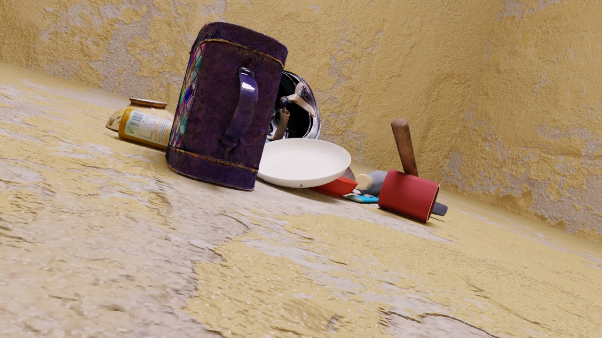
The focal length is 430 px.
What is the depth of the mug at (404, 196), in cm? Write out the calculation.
Edges: (381, 186), (434, 204)
Actual span ≈ 11.0 cm
Apparent span = √((434 − 381)² + (204 − 186)²) = 56 px
Distance = focal length × actual span ÷ apparent span = 430 × 11.0 ÷ 56 = 84.5 cm
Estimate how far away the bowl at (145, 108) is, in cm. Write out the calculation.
Edges: (105, 126), (171, 114)
Actual span ≈ 13.3 cm
Apparent span = √((171 − 105)² + (126 − 114)²) = 67 px
Distance = focal length × actual span ÷ apparent span = 430 × 13.3 ÷ 67 = 85.4 cm
